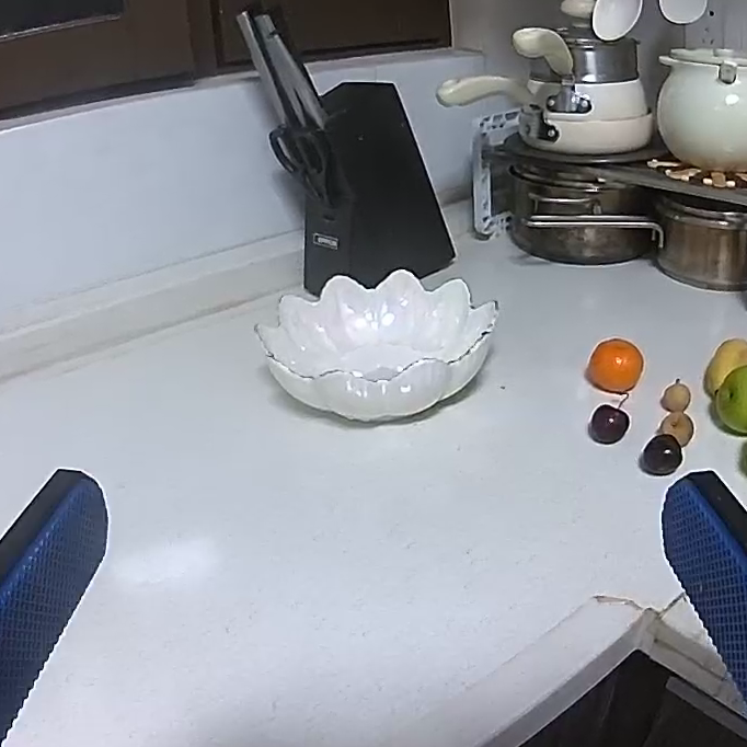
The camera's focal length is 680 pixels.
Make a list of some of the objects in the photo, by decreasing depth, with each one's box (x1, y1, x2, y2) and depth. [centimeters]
- stainless steel pot: [510, 164, 660, 265]; 77.5 cm
- stainless steel pot: [560, 27, 640, 84]; 74.0 cm
- black knife block: [303, 82, 456, 295]; 73.3 cm
- white lotus bowl: [256, 271, 497, 422]; 61.4 cm
- orange fruit: [586, 338, 644, 394]; 52.6 cm

